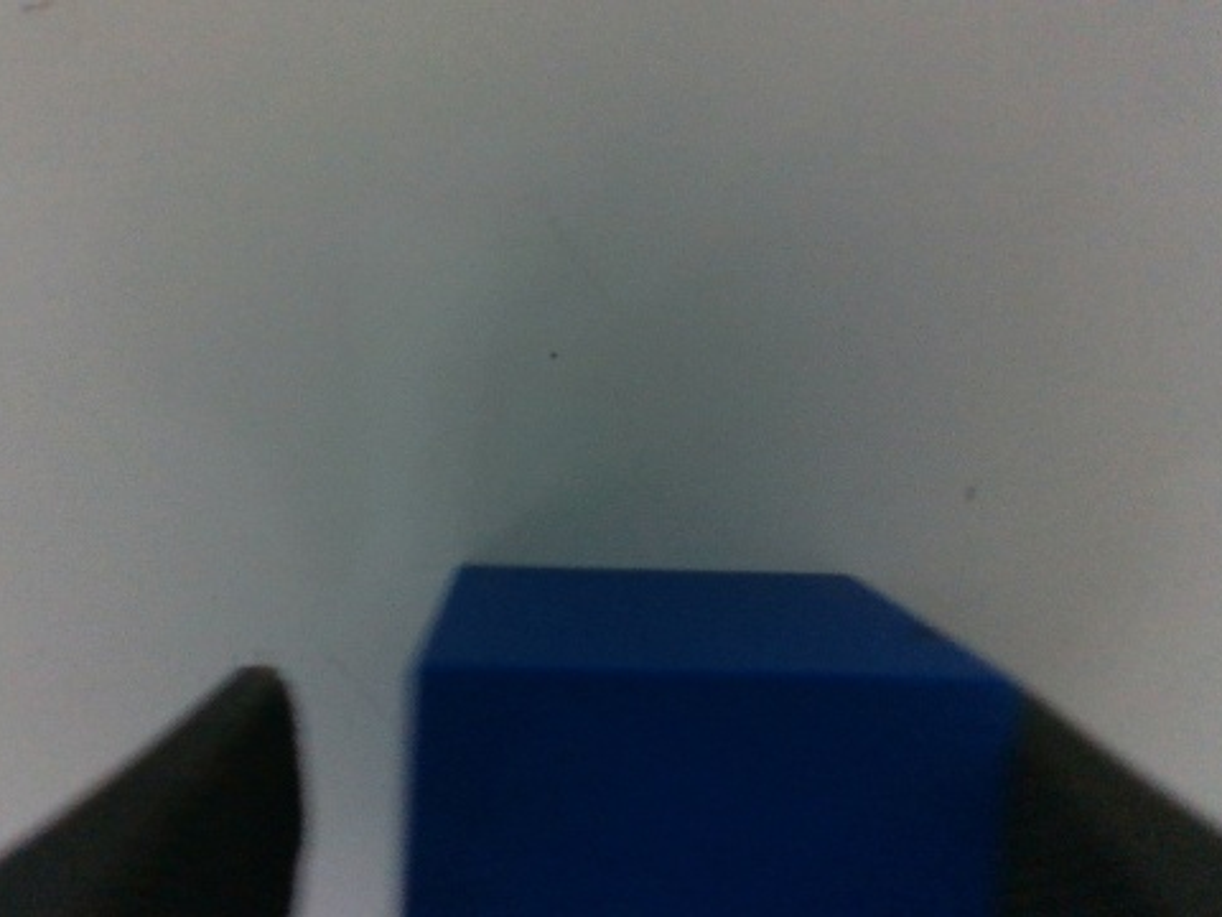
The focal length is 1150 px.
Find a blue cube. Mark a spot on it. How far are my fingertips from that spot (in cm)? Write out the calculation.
Where the fingertips would meet: pixel (612, 763), depth: about 11.9 cm
Blue cube: pixel (714, 742), depth: about 10.6 cm
Forward = object depth - fingertip depth = 10.6 - 11.9 = -1.3 cm
Right of the fingertips: about 0.9 cm
Down from the fingertips: about -0.5 cm
Total distance = sqrt(forward^2 + right^2 + down^2) = sqrt((-1.3)^2 + 0.9^2 + (-0.5)^2) = 1.7 cm
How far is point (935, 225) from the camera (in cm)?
15.7
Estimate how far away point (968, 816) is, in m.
0.10
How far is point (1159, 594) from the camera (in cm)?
16.0
